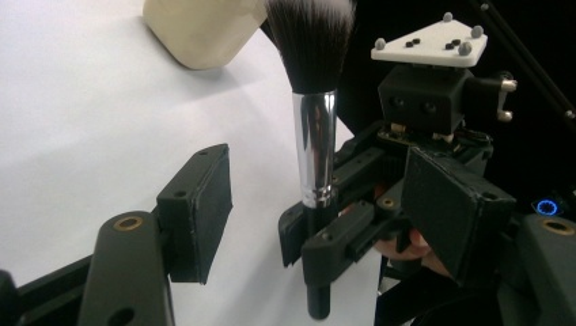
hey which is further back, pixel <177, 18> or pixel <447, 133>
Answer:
pixel <177, 18>
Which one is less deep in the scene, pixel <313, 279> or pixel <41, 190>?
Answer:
pixel <313, 279>
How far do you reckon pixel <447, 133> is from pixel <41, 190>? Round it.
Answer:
about 23 cm
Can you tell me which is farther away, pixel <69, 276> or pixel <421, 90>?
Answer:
pixel <421, 90>
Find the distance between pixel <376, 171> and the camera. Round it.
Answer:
about 19 cm
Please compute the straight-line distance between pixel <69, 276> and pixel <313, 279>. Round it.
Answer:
about 8 cm
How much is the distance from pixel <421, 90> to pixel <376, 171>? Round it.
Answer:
about 5 cm
